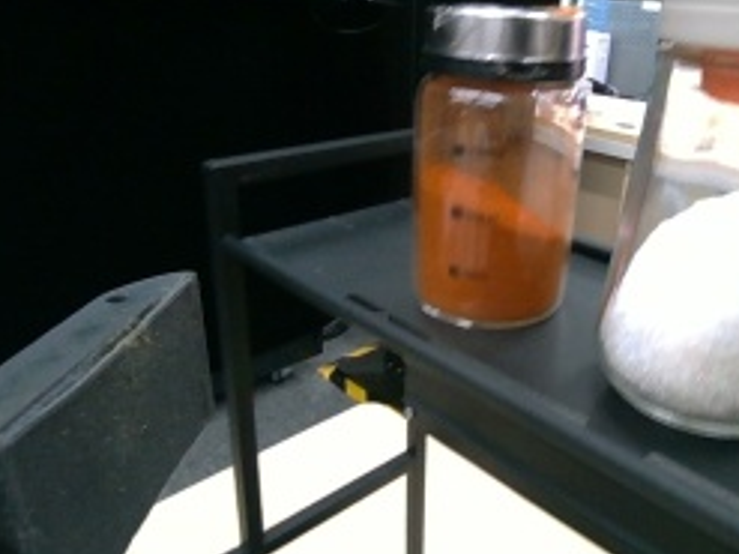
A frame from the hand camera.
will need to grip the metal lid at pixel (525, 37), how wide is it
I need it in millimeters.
17 mm
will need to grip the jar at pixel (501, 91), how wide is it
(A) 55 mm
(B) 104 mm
A
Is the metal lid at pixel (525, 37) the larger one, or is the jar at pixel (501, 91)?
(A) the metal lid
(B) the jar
B
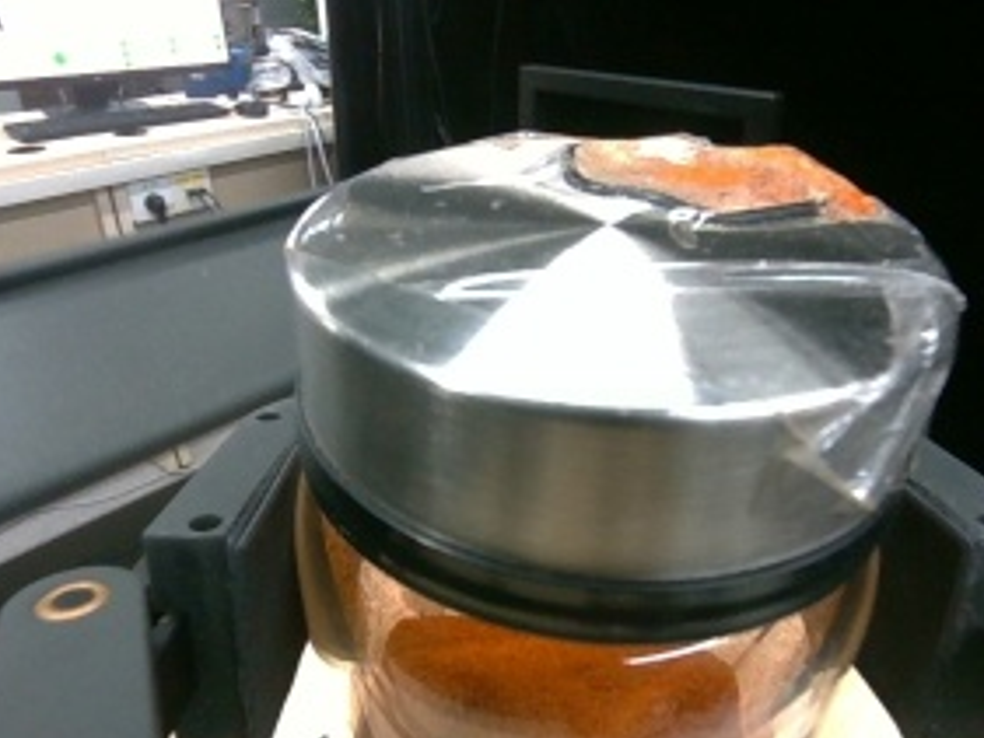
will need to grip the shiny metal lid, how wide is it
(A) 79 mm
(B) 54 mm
B
